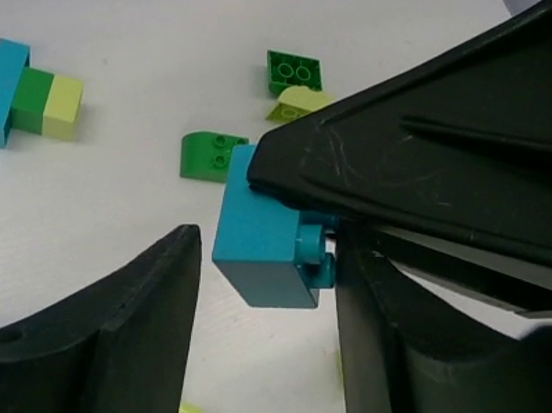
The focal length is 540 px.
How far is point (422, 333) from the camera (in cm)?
7.7
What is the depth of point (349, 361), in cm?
12.0
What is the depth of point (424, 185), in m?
0.112
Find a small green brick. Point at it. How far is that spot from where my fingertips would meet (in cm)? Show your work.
Where the fingertips would meet: pixel (263, 237), depth ≈ 14.9 cm
Small green brick: pixel (32, 91), depth ≈ 34.2 cm
Forward = object depth - fingertip depth = 34.2 - 14.9 = 19.3 cm
Right of the fingertips ≈ -15.4 cm
Down from the fingertips ≈ -7.0 cm
Distance = sqrt(forward^2 + right^2 + down^2) = sqrt(19.3^2 + (-15.4)^2 + (-7.0)^2) = 25.7 cm
